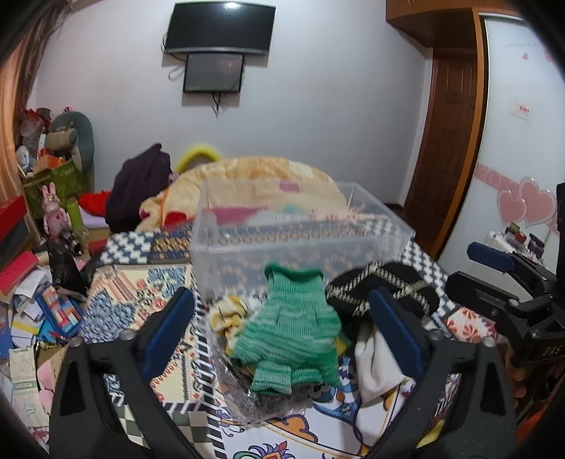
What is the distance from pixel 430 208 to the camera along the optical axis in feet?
6.21

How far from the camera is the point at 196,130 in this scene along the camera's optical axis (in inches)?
53.77

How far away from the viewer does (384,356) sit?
137 mm

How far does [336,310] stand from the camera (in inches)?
6.45

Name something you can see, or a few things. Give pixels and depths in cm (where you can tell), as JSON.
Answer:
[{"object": "patterned bedspread", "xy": [134, 282], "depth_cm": 21.5}, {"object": "yellow patterned cloth", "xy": [230, 314], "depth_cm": 16.0}, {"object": "green knitted glove", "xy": [290, 335], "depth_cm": 12.6}, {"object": "wooden door", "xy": [445, 141], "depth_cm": 158.7}, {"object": "clear plastic box", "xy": [300, 233]}]

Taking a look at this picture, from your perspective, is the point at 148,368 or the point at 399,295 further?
the point at 399,295

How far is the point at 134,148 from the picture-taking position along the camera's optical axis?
1.25 m

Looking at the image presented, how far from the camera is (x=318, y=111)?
155.3cm

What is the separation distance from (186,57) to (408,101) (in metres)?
2.06

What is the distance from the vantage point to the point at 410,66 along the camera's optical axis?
1483mm

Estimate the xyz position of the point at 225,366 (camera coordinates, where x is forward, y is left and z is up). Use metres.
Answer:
(0.134, 0.043, -0.103)

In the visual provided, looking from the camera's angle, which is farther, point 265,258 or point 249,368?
point 265,258

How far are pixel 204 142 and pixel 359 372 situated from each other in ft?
5.33

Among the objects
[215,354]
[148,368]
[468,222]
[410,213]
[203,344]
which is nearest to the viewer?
[148,368]

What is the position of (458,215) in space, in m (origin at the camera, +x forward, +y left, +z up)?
(1.101, -1.172, 0.086)

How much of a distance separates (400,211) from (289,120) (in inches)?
66.90

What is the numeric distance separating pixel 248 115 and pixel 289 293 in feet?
5.11

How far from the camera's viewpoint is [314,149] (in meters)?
1.72
